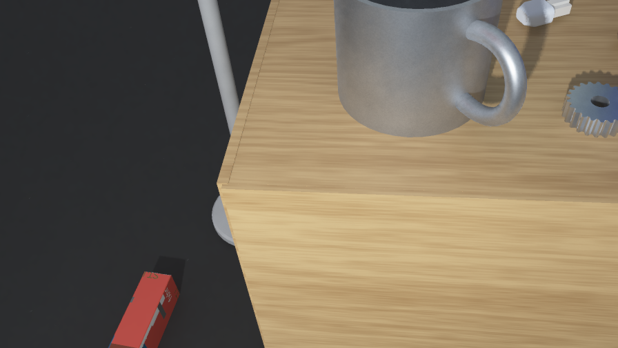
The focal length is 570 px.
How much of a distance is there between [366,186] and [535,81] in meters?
0.133

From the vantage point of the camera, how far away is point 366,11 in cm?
27.3

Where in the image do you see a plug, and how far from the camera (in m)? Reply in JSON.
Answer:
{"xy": [541, 11], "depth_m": 0.374}

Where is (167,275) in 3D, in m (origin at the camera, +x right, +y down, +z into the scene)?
(-0.170, 0.123, 0.684)

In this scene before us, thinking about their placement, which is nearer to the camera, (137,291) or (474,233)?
(474,233)

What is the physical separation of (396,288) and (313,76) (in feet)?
0.475

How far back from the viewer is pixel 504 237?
307 mm

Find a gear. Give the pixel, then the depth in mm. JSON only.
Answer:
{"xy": [592, 109], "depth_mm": 308}

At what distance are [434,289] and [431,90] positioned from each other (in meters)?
0.130

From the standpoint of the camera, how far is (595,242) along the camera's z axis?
301 mm

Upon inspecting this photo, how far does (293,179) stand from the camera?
0.305m

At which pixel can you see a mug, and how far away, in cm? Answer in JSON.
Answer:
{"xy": [423, 64], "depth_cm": 28.3}

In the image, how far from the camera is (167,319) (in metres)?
0.687

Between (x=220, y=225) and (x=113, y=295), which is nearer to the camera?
(x=113, y=295)

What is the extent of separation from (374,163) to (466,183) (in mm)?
50

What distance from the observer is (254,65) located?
37.6 centimetres

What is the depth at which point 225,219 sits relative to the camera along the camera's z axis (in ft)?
2.543

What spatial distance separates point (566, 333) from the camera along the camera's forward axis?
0.374 metres

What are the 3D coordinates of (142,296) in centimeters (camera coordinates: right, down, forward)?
(-19.6, 14.4, 66.7)

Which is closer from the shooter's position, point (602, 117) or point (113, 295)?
point (602, 117)
